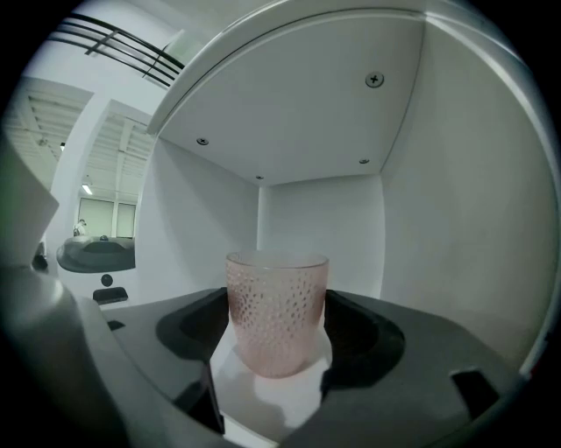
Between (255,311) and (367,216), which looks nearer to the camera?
(255,311)

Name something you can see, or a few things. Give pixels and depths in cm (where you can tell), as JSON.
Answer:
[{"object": "pink dotted glass cup", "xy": [277, 311]}, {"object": "cabinet niche", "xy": [320, 210], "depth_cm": 25.1}]

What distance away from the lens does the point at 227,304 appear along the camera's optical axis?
0.080 metres

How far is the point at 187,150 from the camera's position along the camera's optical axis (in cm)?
14.5

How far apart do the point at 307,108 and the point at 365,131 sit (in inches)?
2.76

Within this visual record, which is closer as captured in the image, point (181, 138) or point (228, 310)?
point (228, 310)

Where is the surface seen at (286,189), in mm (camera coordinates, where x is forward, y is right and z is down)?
(287, 16, -80)

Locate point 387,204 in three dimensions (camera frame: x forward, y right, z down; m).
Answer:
(0.173, 0.172, -0.033)

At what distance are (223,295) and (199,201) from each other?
14.7cm

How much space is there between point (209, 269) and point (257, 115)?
0.214 meters

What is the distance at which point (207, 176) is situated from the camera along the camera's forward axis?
18.1cm

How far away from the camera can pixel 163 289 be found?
12.2 cm

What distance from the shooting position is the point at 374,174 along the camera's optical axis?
0.649 feet

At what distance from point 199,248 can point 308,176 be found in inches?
8.75

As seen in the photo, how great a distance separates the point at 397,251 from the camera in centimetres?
13.7

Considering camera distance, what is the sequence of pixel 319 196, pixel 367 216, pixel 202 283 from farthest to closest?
1. pixel 319 196
2. pixel 367 216
3. pixel 202 283

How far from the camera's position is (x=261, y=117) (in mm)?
107

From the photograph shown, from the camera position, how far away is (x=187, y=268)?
0.155m
